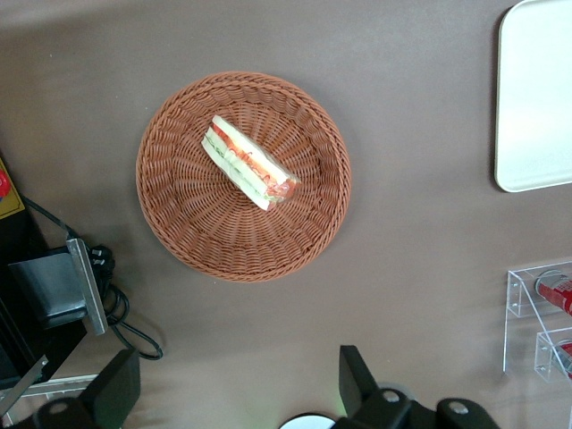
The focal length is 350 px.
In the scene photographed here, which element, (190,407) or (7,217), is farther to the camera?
(190,407)

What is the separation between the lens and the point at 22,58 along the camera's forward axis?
1.528 feet

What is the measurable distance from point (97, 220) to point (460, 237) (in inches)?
22.74

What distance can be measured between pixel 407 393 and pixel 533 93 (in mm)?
556

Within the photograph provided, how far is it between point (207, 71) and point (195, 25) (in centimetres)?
6.0

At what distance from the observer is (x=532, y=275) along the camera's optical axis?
59.3cm

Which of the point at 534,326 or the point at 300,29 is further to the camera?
the point at 534,326

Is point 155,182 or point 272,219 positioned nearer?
point 155,182

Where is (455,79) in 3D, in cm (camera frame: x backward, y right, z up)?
(-49.5, 24.0, 20.1)

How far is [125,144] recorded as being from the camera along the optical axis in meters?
0.501

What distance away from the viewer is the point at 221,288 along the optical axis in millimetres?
573

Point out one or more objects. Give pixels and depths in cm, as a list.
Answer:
- sandwich (250, 164): 45.0 cm
- basket (179, 223): 50.6 cm
- tray (537, 107): 50.9 cm

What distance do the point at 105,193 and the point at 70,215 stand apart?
68 mm

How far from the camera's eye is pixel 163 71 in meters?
0.476

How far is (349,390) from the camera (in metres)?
0.128

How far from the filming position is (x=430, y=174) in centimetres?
53.4

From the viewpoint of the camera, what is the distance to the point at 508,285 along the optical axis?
596 millimetres

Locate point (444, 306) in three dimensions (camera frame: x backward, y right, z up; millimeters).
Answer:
(-604, 273, -152)
